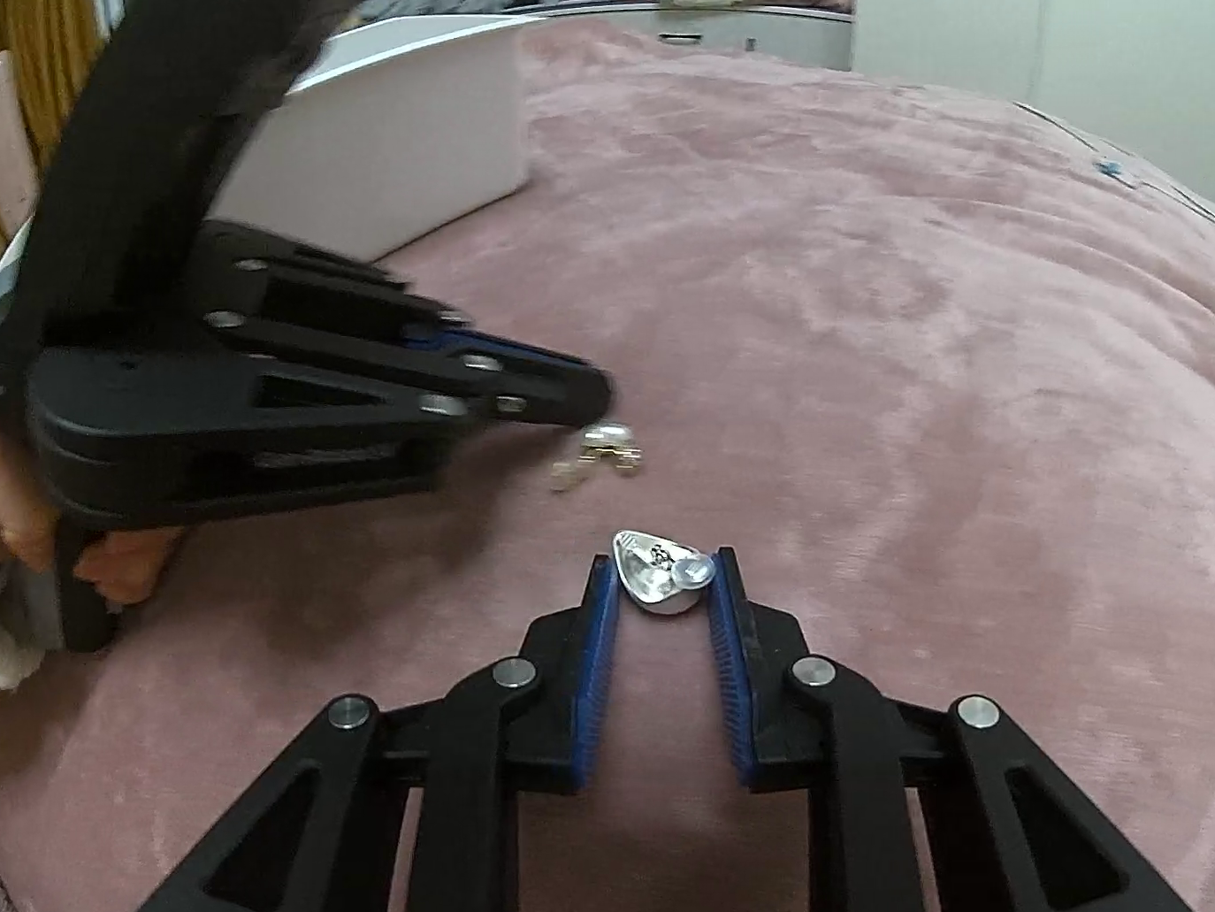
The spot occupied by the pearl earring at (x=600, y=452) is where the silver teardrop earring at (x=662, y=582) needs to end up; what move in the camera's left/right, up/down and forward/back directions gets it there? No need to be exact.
Left 17 millimetres, up 28 millimetres, forward 32 millimetres
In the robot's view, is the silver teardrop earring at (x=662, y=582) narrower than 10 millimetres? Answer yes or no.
No
